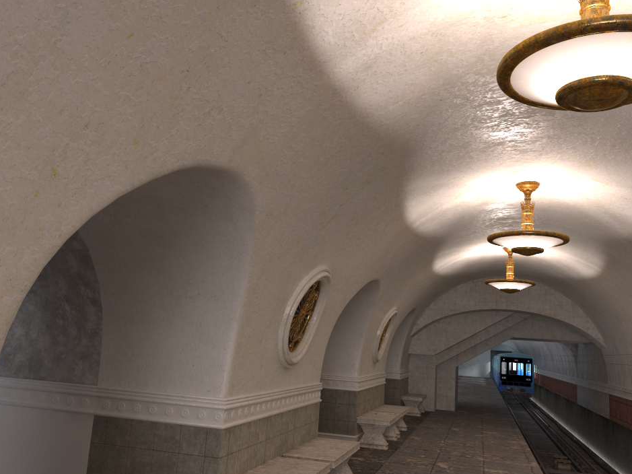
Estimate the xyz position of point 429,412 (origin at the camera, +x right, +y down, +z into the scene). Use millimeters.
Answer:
(3413, 5260, 17903)

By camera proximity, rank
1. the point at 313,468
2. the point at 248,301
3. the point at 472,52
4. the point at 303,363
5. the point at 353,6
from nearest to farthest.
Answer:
the point at 353,6
the point at 472,52
the point at 248,301
the point at 313,468
the point at 303,363

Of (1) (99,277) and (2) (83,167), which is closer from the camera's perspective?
(2) (83,167)

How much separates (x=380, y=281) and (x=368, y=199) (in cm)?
375

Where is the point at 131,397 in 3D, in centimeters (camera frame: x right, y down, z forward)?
(-168, 146, 545)

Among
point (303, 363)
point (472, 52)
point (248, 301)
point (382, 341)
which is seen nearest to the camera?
point (472, 52)

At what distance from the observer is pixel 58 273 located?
567cm

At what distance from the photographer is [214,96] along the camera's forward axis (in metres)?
3.33

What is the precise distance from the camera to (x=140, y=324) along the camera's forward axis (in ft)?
18.2

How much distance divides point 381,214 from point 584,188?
8.87ft

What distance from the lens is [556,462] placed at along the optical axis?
643 inches

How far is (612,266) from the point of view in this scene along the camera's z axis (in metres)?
10.7

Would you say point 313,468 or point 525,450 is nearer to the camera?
point 313,468

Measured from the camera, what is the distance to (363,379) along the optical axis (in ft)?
37.1

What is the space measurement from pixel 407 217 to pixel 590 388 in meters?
14.5

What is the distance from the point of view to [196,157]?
359 cm

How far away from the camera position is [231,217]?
187 inches

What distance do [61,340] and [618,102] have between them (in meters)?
5.12

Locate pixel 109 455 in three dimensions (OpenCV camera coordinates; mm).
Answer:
(-1870, 1977, 5417)

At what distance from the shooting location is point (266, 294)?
569 cm

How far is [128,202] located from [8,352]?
2.35 m

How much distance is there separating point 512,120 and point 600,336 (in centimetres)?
1229

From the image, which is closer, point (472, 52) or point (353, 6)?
point (353, 6)
